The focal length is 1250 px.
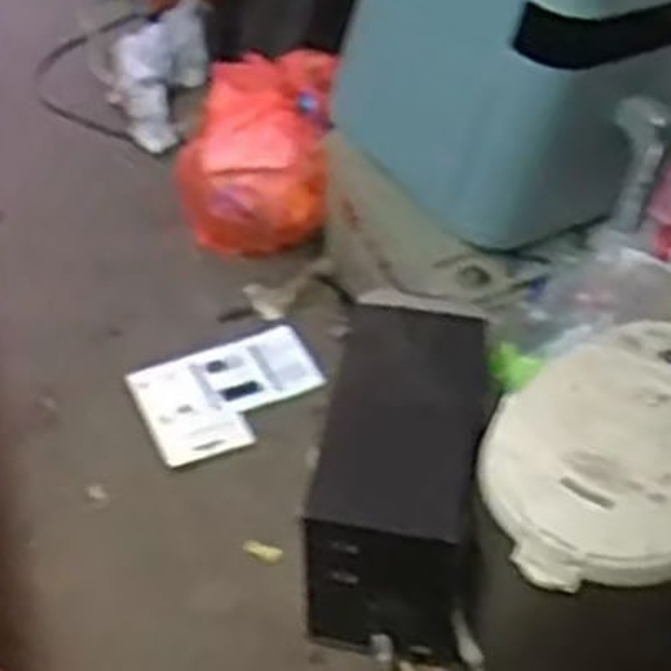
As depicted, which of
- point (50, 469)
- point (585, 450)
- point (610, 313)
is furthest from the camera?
point (50, 469)

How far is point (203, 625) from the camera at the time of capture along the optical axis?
1319 mm

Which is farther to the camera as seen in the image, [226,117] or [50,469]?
[226,117]

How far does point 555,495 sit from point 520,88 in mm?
433

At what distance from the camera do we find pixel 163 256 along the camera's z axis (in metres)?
1.644

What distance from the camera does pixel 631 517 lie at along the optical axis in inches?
41.16

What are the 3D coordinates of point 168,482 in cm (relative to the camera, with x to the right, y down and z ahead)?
(-19.5, 17.1, 144.2)

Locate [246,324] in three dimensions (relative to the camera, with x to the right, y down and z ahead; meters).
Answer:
(-0.118, -0.014, 1.647)

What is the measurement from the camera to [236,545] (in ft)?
4.585

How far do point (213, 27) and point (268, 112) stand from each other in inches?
14.96

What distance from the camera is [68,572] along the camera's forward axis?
1.330 meters

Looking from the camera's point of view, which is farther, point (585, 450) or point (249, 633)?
point (249, 633)

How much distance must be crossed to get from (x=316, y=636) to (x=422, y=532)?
226mm

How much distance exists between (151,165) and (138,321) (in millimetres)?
253

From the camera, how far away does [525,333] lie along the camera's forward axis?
49.58 inches

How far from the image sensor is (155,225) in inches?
64.14

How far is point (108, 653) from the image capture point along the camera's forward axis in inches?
49.99

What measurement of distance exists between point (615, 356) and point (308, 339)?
505mm

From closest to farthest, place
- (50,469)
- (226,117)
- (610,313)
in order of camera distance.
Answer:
1. (610,313)
2. (50,469)
3. (226,117)

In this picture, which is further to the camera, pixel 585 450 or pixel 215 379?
pixel 215 379

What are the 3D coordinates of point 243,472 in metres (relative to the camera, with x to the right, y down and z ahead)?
(-0.109, 0.160, 1.461)

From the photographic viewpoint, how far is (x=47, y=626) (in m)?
1.293

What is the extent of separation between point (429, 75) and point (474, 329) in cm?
27.2
